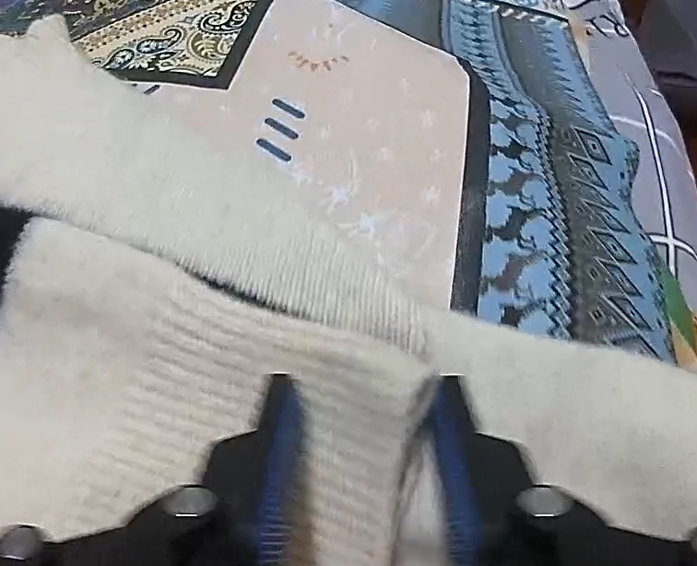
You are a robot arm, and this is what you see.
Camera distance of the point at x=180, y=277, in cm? About 13.2 centimeters.
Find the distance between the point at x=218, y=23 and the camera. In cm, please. It's roughly 22.5 centimeters from the lens.
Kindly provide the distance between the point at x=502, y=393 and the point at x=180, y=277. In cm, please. Just about 7.9 centimeters.
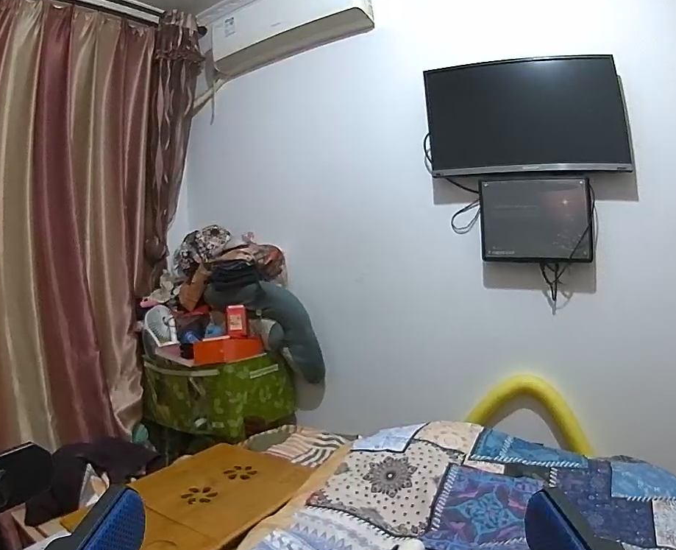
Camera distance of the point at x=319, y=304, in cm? About 195.1 centimeters.
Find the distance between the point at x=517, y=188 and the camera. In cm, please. It's roughly 146.4 centimeters from the lens.
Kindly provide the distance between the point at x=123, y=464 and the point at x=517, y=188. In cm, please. Just about 150.4 centimeters.
